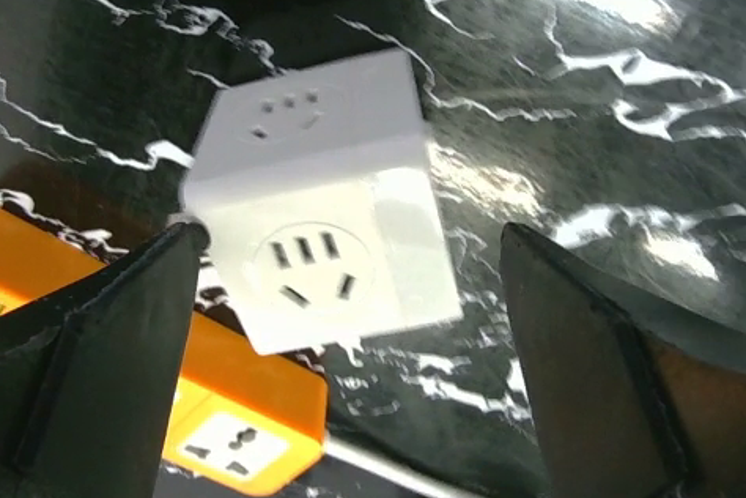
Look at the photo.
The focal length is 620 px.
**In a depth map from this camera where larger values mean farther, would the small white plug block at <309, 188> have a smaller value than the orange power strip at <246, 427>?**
Yes

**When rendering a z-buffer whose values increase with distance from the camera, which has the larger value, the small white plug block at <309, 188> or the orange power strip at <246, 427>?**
The orange power strip

